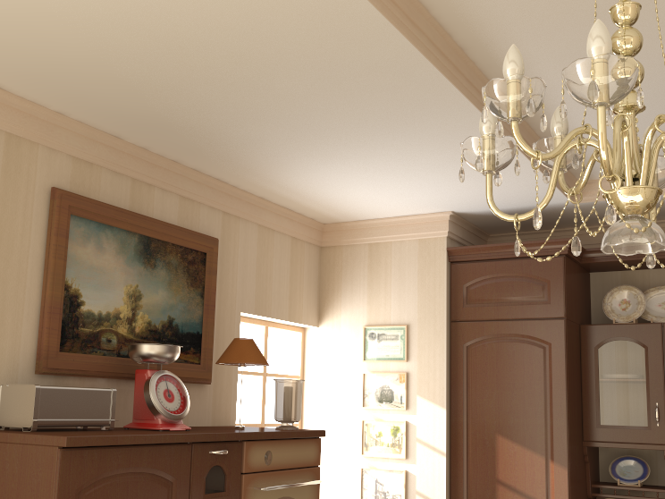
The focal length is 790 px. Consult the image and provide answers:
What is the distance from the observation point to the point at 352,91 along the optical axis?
2679 mm

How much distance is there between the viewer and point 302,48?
7.77 feet

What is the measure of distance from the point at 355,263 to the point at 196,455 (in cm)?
195

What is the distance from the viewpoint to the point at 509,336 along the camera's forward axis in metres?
4.05

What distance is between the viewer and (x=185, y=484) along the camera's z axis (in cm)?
274

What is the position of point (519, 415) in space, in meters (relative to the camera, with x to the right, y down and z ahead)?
(0.94, 0.83, 3.95)

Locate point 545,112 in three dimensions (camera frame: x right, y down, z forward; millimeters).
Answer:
(825, -531, 3096)

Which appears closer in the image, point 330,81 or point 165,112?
point 330,81

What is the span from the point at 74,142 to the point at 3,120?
32 centimetres

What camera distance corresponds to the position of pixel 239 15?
218cm

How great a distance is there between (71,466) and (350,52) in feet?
4.85

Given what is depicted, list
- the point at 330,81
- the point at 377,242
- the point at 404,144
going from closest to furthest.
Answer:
1. the point at 330,81
2. the point at 404,144
3. the point at 377,242

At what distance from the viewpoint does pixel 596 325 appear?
4.13 metres

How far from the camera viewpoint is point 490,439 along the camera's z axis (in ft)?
13.1

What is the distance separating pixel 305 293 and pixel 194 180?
1.11 m

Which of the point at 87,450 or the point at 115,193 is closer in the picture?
the point at 87,450

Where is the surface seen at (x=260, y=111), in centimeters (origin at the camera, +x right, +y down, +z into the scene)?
(-26, -50, 288)

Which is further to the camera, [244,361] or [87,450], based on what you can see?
[244,361]

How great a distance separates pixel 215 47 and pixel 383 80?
56 cm

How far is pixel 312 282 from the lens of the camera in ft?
14.9

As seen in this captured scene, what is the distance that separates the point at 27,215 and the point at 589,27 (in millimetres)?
1989

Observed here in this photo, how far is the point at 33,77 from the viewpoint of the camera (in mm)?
2624

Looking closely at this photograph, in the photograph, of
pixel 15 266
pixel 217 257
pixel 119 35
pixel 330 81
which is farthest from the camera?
pixel 217 257
